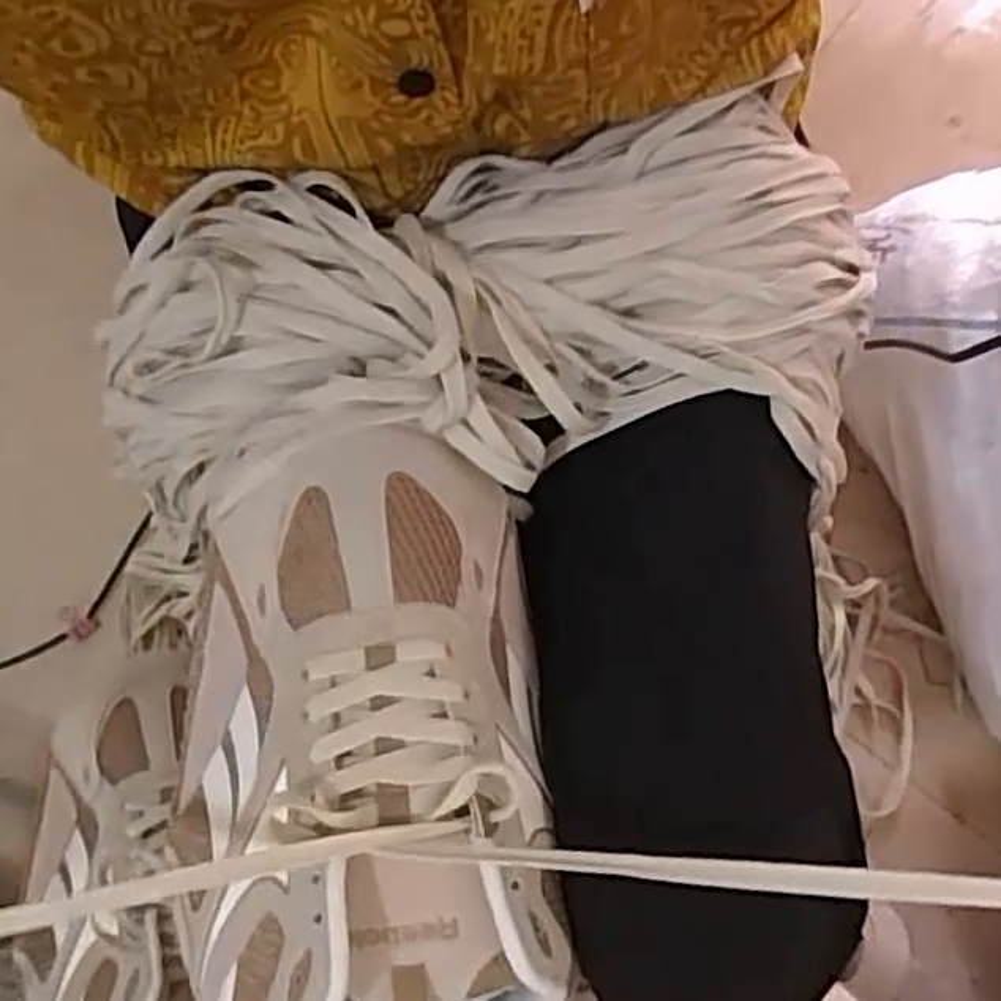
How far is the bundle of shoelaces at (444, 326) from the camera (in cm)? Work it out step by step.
Endpoints: (108, 427), (875, 273)
Actual size ≈ 31.3 cm
Size in pixels = √((875 - 108)² + (427 - 273)²) = 782 px
Focal length ≈ 1030 px
Depth = focal length × actual size / size in pixels = 1030 × 31.3 / 782 = 41.2 cm
